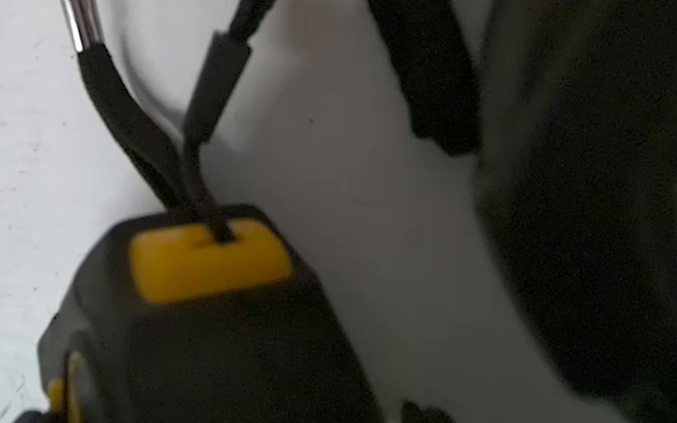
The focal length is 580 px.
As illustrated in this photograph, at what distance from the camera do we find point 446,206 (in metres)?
0.099

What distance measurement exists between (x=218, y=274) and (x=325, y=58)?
0.124ft

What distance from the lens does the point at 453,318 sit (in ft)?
0.343

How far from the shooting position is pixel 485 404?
0.107 metres

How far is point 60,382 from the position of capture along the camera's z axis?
9.5 centimetres

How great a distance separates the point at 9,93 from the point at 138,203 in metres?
0.045

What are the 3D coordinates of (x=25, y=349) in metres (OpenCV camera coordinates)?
(-0.086, 0.036, 0.155)

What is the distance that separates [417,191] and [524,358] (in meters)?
0.028

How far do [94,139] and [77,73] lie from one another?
1.4 centimetres

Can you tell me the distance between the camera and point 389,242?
0.105 m

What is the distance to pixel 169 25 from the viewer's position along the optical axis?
107 mm

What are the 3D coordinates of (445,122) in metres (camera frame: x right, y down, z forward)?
(0.015, -0.013, 0.092)

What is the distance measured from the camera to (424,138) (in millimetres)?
97

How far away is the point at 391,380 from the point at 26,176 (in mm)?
96

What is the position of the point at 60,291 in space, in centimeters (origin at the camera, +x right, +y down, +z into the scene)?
(-7.1, 1.9, 14.2)

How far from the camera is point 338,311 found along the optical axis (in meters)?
0.113

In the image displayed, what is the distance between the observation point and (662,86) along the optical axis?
45 millimetres
